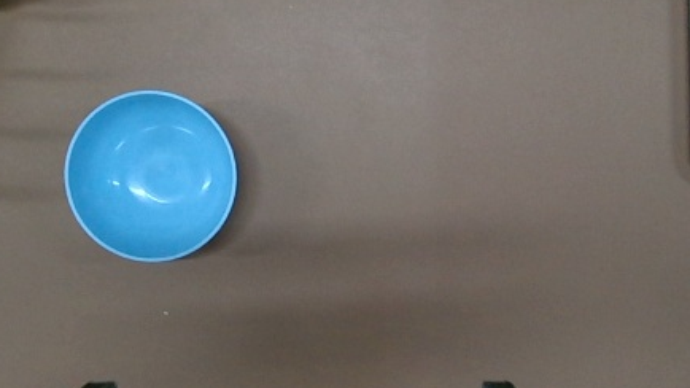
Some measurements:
Q1. After a quarter turn to the left, which edge would the blue bowl located at (150, 170) be closer to, the top or bottom?
A1. Bottom.

Q2. Swinging the camera left or right would put the blue bowl located at (150, 170) closer to the centre of view. Which is it?
A2. Left.

